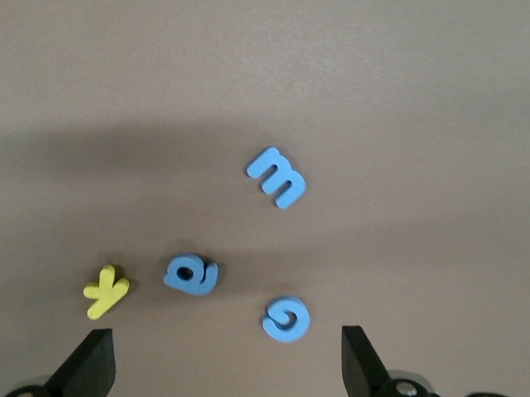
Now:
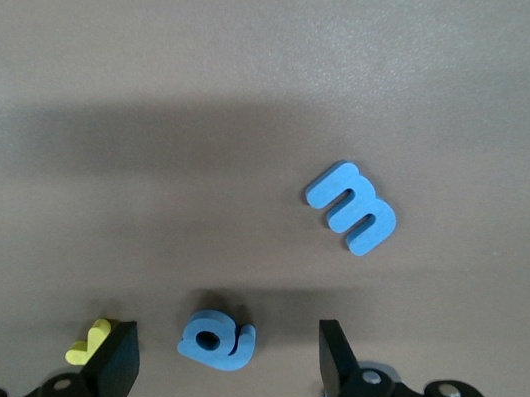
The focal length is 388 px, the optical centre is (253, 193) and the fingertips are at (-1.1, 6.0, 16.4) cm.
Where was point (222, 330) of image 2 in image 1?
[194, 266]
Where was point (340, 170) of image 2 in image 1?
[268, 152]
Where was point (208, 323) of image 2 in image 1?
[185, 261]
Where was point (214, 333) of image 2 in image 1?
[189, 268]
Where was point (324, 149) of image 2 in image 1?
[257, 139]
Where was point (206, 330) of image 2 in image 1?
[183, 266]
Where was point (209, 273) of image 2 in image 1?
[183, 227]
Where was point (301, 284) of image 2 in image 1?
[247, 231]
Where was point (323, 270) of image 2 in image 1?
[261, 221]
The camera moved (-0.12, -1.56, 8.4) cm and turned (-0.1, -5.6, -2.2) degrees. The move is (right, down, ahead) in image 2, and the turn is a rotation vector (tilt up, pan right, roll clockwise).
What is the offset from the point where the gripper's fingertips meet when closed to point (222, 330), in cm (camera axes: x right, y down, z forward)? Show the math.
Same point in image 1: (194, 266)
Lens distortion: small
Corrected for the turn = (194, 266) rotated by (0.1, 5.6, 2.2) degrees = (230, 263)
Parallax in y = 263 - 330 = -67 px
Pixels from centre = 263 - 193 = 70 px
Depth = (focal length * move down - pixels from centre * move ahead) / parallax = (388 * (-1.56) - 70 * 8.4) / (-67) = (-605.28 - 588) / (-67) = -1193.28 / (-67) = 17.8 cm
Right of the camera = (x - centre x) * depth / focal length = (222 - 253) * 17.8 / 388 = -1.4 cm
Down from the camera = (y - centre y) * depth / focal length = (330 - 193) * 17.8 / 388 = 6.3 cm
Offset = (right, down, depth) - fingertips = (-1.4, 6.3, 17.8) - (-1.1, 6.0, 16.4) = (-0.3, 0.3, 1.4) cm
If I closed now, would that point be between the fingertips? maybe
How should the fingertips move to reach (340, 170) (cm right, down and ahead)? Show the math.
Same point in image 1: (268, 152)
Lens distortion: small
Corrected for the turn = (268, 152) rotated by (0.1, 5.6, 2.2) degrees = (308, 152)
Parallax in x = 308 - 340 = -32 px
Pixels from centre = 308 - 253 = 55 px
Depth = (focal length * move right - pixels from centre * move ahead) / parallax = (388 * (-0.12) - 55 * 8.4) / (-32) = (-46.56 - 462) / (-32) = -508.56 / (-32) = 15.9 cm
Right of the camera = (x - centre x) * depth / focal length = (340 - 253) * 15.9 / 388 = 3.6 cm
Down from the camera = (y - centre y) * depth / focal length = (170 - 193) * 15.9 / 388 = -0.9 cm
Offset = (right, down, depth) - fingertips = (3.6, -0.9, 15.9) - (-1.1, 6.0, 16.4) = (4.7, -6.9, -0.5) cm
If I closed now, would that point be between the fingertips? no
